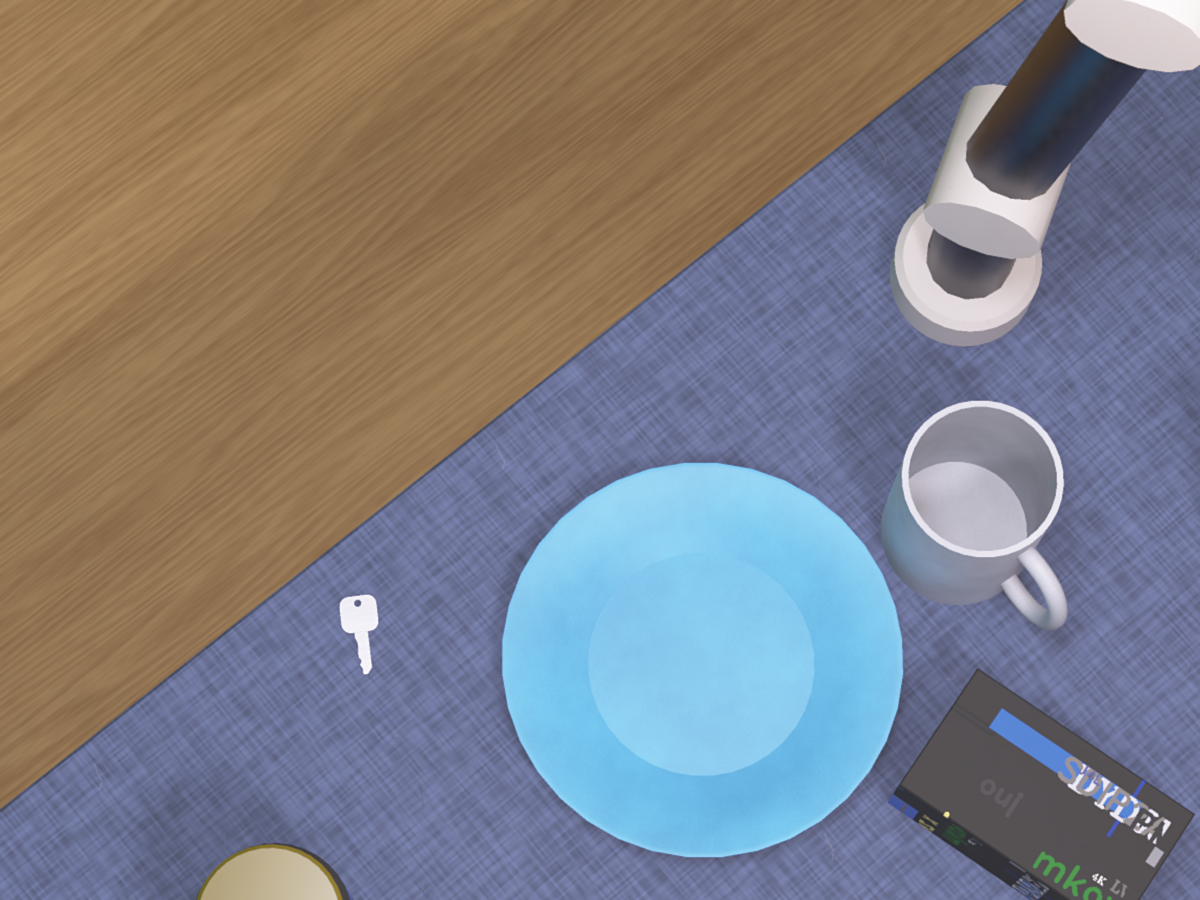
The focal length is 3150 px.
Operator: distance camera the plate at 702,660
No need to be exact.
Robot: about 1.6 metres
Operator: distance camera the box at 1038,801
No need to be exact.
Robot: about 1.5 metres
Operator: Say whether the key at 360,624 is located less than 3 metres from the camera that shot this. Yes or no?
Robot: yes
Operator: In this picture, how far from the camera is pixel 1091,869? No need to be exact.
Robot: about 1.5 metres
